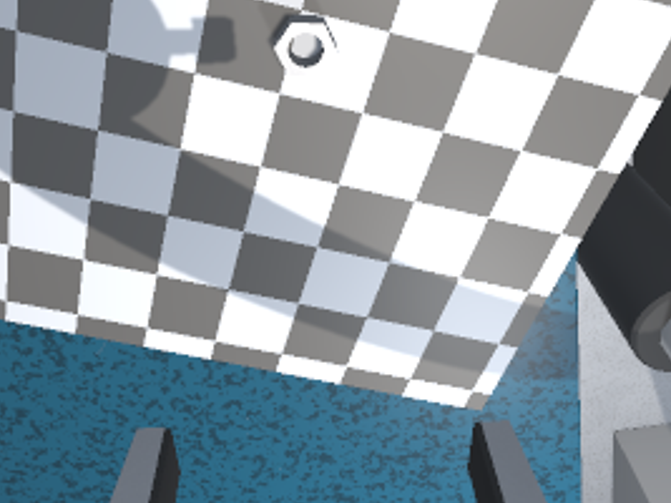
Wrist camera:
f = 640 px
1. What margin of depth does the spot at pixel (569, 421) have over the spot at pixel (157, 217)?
Approx. 14.7 centimeters
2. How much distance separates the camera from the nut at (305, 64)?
Approx. 37.1 centimeters
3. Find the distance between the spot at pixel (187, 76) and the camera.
Approx. 38.3 centimeters
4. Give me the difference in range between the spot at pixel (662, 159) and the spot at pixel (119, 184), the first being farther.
Approx. 70.4 centimeters
